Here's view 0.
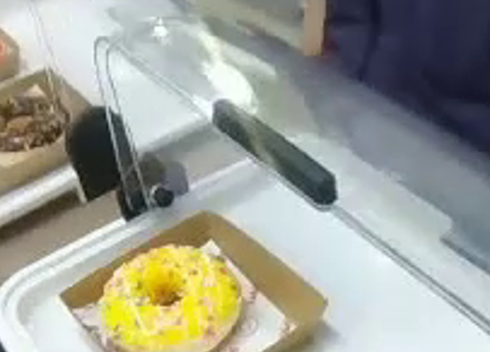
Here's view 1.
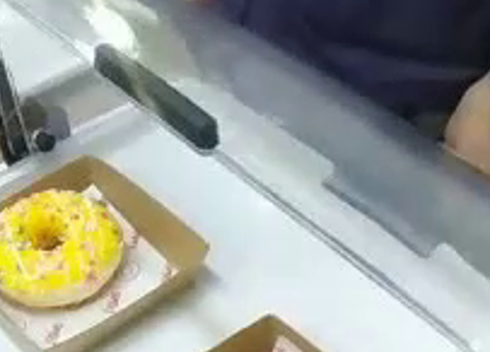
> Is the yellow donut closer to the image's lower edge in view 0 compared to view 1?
Yes.
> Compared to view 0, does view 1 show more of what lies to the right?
Yes.
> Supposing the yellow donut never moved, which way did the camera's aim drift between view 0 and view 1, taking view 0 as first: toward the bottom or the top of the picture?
The bottom.
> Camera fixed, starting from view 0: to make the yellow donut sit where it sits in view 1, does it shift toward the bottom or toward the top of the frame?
Toward the top.
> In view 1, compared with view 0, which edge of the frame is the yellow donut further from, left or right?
Right.
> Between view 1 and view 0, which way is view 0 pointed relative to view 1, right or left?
Left.
